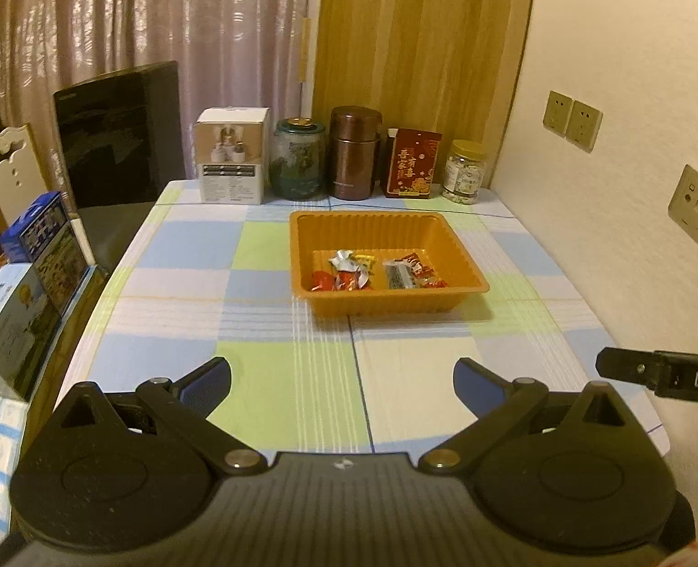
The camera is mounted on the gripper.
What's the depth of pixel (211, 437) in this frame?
Somewhere near 66 mm.
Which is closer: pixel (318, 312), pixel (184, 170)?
Pixel (318, 312).
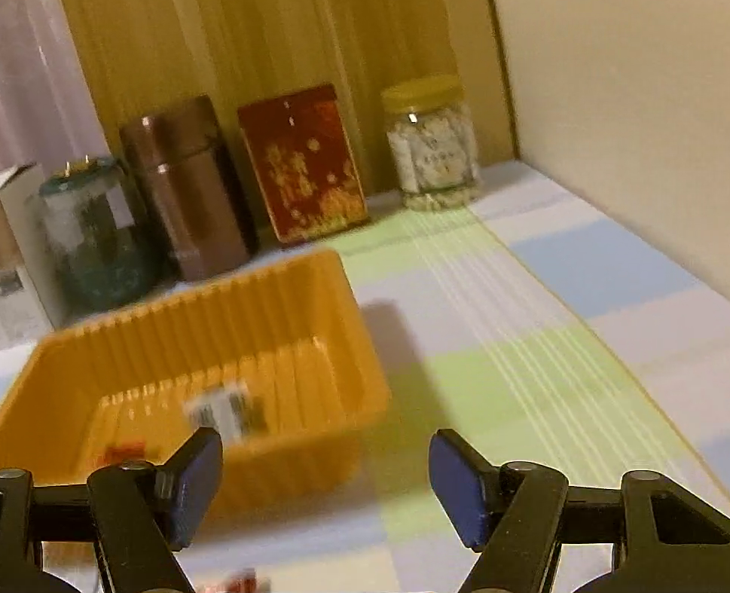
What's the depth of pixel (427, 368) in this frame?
Somewhere near 391 mm.
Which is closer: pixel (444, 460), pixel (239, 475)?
Pixel (444, 460).
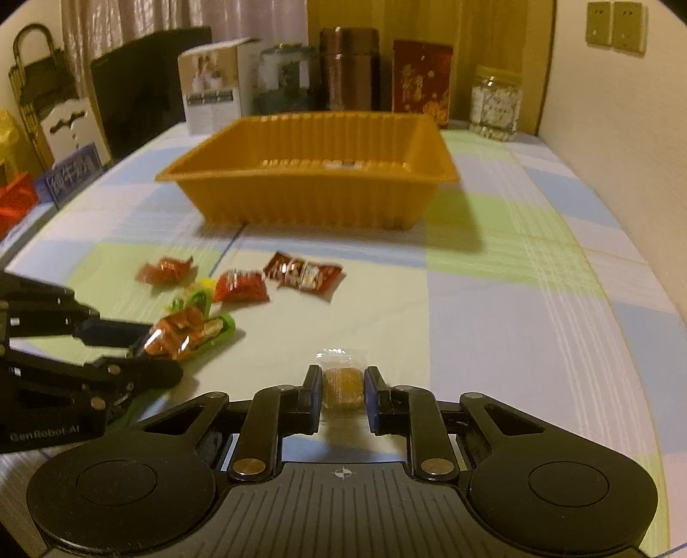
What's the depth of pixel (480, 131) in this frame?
Somewhere near 503 mm.
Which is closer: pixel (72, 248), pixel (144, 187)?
Pixel (72, 248).
